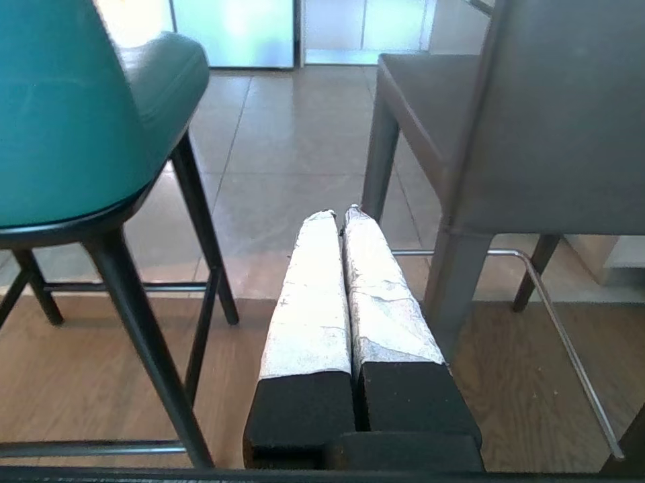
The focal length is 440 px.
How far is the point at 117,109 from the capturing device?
325 mm

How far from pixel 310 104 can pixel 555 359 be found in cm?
148.4

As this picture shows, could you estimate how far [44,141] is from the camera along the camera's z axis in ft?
0.971

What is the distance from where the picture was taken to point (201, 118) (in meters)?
1.860

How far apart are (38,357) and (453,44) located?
78.95 inches

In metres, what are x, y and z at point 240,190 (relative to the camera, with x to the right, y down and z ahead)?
(-0.271, -0.168, 1.417)

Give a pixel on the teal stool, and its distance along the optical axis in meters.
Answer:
[2,114], 0.270 meters

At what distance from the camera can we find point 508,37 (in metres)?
0.296

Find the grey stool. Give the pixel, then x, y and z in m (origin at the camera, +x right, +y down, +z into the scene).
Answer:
[592,114], at (0.195, -0.092, 0.325)

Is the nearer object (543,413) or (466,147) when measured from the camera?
(466,147)

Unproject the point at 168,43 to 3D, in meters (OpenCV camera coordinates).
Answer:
(-0.195, -0.251, 0.542)

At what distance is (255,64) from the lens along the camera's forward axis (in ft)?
7.707

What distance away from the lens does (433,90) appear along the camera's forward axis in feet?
1.808

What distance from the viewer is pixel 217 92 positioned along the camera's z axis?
210.6 cm

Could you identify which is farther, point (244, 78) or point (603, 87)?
point (244, 78)

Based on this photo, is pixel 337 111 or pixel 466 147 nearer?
pixel 466 147

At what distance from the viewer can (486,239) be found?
1.322 feet

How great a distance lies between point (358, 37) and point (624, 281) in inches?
72.22

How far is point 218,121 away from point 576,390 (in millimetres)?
1563
